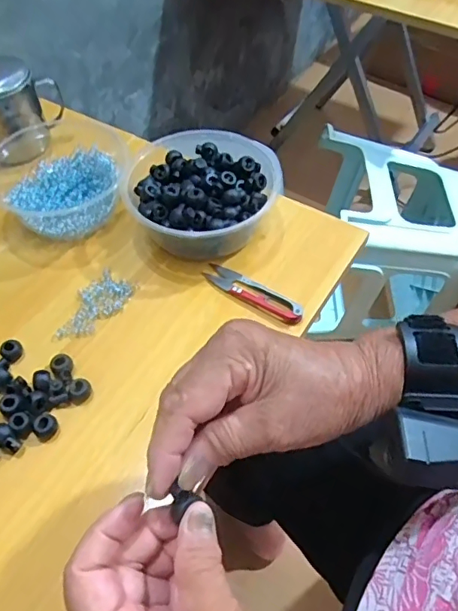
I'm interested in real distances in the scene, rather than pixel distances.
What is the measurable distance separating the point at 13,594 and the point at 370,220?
66.9 centimetres

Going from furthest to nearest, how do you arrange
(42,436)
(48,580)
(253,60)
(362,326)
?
(253,60) > (362,326) > (42,436) > (48,580)

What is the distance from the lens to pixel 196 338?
1.430 ft

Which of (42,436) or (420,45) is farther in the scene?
(420,45)

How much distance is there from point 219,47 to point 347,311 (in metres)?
0.627

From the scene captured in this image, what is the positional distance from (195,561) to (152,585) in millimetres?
44

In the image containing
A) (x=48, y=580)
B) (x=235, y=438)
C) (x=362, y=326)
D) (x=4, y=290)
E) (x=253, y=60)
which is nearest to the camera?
(x=235, y=438)

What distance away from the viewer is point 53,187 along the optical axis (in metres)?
0.516

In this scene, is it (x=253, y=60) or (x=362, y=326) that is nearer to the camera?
(x=362, y=326)

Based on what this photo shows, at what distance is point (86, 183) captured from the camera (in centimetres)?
51.1

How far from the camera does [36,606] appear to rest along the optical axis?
0.329 m

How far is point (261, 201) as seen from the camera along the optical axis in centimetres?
48.8

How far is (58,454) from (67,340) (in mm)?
98

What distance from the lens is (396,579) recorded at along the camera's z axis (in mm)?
260

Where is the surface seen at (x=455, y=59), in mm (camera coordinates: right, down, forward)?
(580, -630, 1319)

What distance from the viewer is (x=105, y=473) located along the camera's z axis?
1.214 feet

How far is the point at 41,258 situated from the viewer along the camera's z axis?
1.627ft

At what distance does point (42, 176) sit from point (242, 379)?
14.53 inches

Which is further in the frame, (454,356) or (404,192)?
(404,192)

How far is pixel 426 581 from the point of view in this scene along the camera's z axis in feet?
0.776

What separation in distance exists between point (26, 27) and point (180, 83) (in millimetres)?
396

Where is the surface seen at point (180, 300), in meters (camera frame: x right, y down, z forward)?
(-0.044, -0.004, 0.461)

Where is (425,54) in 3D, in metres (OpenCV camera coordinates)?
(0.511, -0.653, 1.341)
